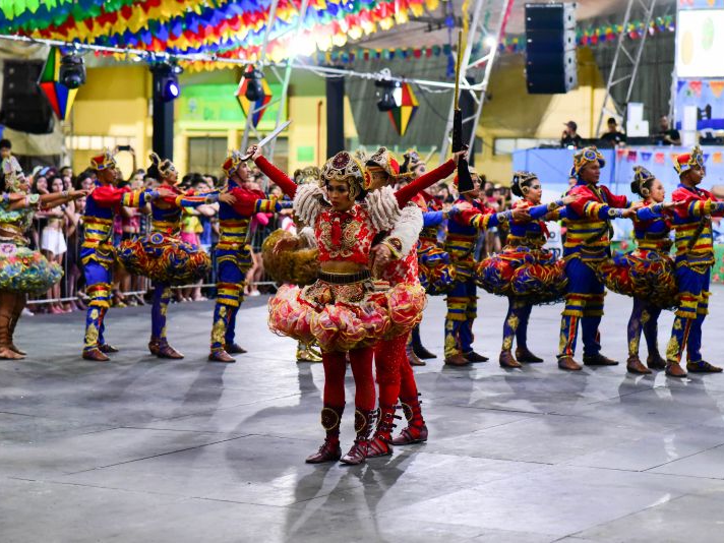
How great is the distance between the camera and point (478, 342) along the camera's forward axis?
41.9 ft

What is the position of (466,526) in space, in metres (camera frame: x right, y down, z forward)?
(0.45, 1.10, 5.37)

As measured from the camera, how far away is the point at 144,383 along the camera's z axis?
31.9ft

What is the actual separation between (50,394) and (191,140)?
2424 centimetres

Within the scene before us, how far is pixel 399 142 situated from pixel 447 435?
22.5m

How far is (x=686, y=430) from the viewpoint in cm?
778

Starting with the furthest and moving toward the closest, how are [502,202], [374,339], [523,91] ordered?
1. [523,91]
2. [502,202]
3. [374,339]

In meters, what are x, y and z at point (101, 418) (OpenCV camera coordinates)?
(-1.72, 0.97, 8.15)

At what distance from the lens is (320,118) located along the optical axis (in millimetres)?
31541

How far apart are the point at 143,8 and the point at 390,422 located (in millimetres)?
12688

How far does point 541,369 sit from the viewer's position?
10.7 metres

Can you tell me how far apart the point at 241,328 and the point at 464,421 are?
5.98 meters

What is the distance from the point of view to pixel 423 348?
1143 centimetres

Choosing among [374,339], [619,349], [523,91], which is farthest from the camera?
[523,91]

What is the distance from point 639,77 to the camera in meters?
27.3

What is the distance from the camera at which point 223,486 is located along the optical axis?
6145mm

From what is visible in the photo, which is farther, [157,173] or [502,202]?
[502,202]

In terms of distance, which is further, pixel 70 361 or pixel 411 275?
pixel 70 361

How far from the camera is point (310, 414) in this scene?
8350 millimetres

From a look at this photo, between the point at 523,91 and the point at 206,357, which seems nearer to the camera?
the point at 206,357

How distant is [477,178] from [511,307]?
122 cm

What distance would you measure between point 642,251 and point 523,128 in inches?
768

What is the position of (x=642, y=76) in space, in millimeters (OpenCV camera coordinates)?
(6160, -4282, 27270)
